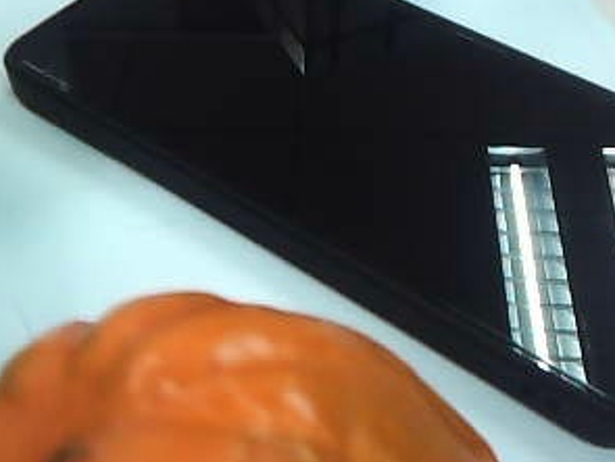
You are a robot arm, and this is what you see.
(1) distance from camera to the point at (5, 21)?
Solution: 25.5 cm from the camera.
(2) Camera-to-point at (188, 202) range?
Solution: The camera is 21.2 cm from the point at (188, 202).
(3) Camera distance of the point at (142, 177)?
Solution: The point at (142, 177) sits about 21.7 cm away.
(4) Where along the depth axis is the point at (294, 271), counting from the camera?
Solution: 20.0 cm from the camera.
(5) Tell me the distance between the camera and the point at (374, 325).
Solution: 19.1 cm from the camera.
